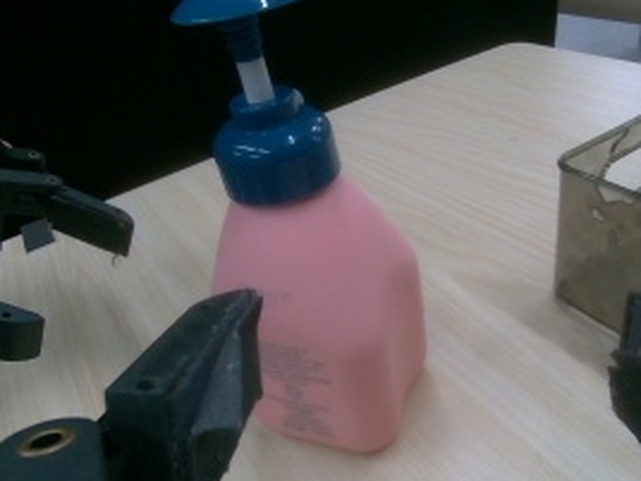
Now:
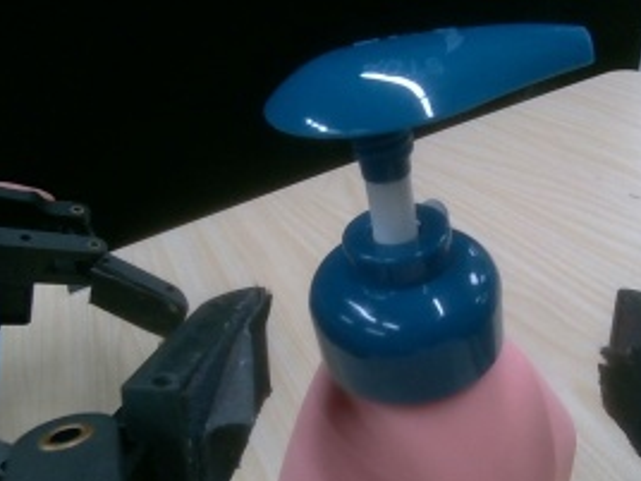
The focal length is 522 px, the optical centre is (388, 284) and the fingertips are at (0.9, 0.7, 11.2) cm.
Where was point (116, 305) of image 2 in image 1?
[71, 226]
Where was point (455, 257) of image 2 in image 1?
[302, 114]
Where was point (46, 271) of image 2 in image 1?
[12, 202]
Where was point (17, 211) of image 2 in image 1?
out of view
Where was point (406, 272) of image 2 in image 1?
[267, 117]
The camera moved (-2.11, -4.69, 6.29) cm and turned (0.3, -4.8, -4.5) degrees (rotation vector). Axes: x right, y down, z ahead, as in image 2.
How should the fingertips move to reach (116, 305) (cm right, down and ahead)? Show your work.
Match in image 1: (71, 226)
Lens distortion: small
Corrected for the turn = (71, 226) rotated by (-0.3, 4.8, 4.5) degrees = (133, 209)
Shift in y = 209 - 305 = -96 px
Pixels from centre = 209 - 284 = -75 px
Depth = (focal length · move down - pixels from centre · move ahead) / shift = (522 · (-4.69) - (-75) · 6.29) / (-96) = (-2448.18 - (-471.75)) / (-96) = -1976.43 / (-96) = 20.6 cm
Right of the camera ≈ -10.9 cm
Down from the camera ≈ 0.8 cm
Offset = (right, down, depth) - fingertips = (-10.9, 0.8, 20.6) - (0.9, 0.7, 11.2) = (-11.8, 0.1, 9.4) cm
Is that point where the fingertips would close? no
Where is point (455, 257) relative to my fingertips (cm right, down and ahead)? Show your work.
Match in image 1: (302, 114)
Lens distortion: small
Corrected for the turn = (302, 114) rotated by (-0.3, 4.8, 4.5) degrees = (360, 114)
Shift in y = 114 - 257 = -143 px
Pixels from centre = 114 - 284 = -170 px
Depth = (focal length · move down - pixels from centre · move ahead) / shift = (522 · (-4.69) - (-170) · 6.29) / (-143) = (-2448.18 - (-1069.3)) / (-143) = -1378.88 / (-143) = 9.6 cm
Right of the camera = (x - centre x) · depth / focal length = (455 - 388) · 9.6 / 522 = 1.2 cm
Down from the camera = (y - centre y) · depth / focal length = (257 - 284) · 9.6 / 522 = -0.5 cm
Offset = (right, down, depth) - fingertips = (1.2, -0.5, 9.6) - (0.9, 0.7, 11.2) = (0.3, -1.2, -1.6) cm
Is that point where the fingertips would close? maybe
